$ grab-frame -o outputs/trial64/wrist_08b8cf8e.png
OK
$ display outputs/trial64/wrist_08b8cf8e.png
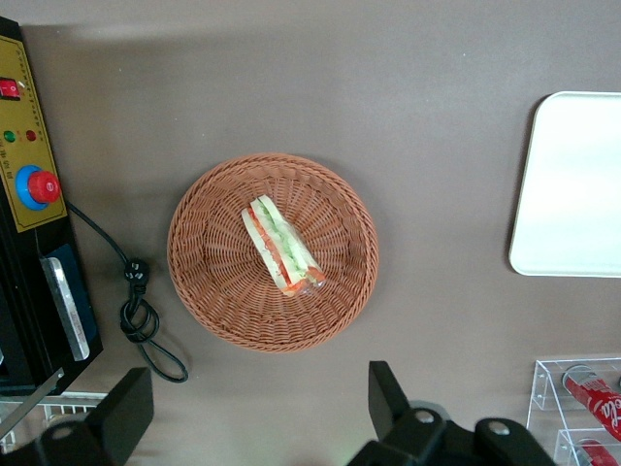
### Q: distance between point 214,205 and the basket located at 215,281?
12cm

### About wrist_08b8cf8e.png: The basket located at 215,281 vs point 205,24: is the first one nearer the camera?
No

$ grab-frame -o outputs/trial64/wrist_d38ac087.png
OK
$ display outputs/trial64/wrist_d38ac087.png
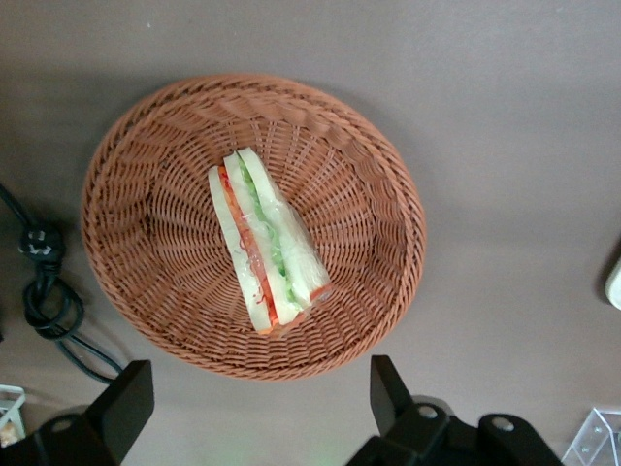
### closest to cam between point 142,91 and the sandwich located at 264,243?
The sandwich located at 264,243

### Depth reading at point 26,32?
30cm

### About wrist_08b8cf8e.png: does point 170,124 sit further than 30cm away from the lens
Yes

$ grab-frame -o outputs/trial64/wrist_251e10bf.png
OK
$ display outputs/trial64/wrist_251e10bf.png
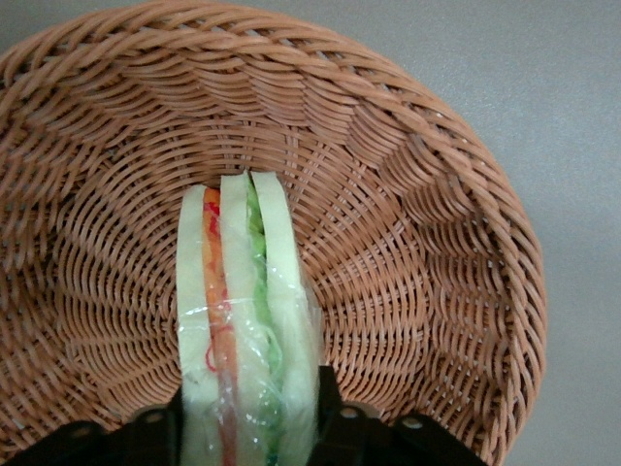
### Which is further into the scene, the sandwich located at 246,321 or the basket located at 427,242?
The basket

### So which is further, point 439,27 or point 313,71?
Point 439,27

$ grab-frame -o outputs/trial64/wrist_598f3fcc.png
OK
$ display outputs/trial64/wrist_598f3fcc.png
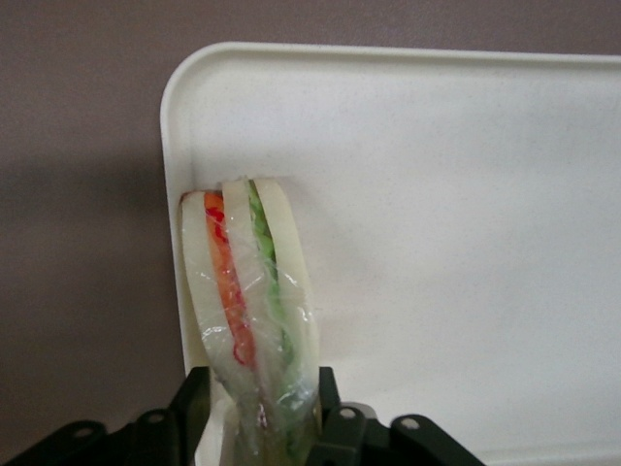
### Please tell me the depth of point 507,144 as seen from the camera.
20cm

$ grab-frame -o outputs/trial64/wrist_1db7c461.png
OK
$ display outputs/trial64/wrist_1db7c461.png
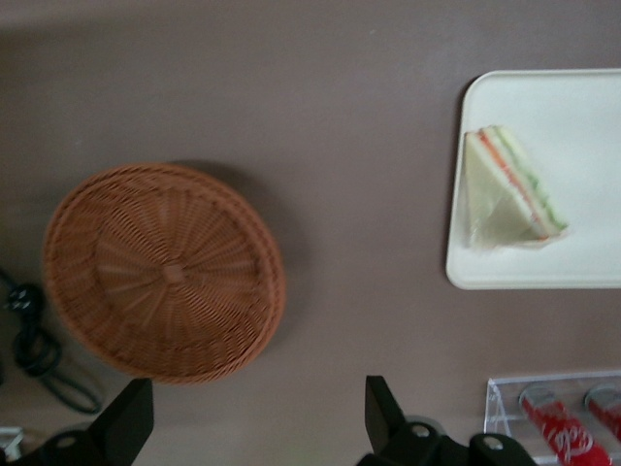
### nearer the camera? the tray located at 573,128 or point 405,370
The tray located at 573,128

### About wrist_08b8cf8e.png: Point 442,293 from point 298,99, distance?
37cm

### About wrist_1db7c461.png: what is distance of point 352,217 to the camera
48cm

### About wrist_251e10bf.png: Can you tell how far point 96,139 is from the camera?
18cm

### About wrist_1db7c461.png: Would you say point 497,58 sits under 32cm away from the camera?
No

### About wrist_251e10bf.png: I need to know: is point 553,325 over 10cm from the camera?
Yes

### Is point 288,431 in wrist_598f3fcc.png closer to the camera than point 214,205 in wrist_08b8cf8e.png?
Yes

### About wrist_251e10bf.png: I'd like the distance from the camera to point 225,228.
15cm

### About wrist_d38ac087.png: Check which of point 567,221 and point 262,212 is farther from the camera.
Point 567,221

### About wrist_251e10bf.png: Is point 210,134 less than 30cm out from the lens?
Yes

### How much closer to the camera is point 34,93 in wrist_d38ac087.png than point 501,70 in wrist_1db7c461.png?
10cm

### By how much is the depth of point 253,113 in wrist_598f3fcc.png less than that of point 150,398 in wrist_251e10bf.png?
5cm

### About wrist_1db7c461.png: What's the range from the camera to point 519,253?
49cm

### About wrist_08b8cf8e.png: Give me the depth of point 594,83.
51cm

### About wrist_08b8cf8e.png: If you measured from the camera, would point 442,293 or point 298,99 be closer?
Point 298,99

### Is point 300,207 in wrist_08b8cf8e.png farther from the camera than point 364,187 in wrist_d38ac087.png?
Yes

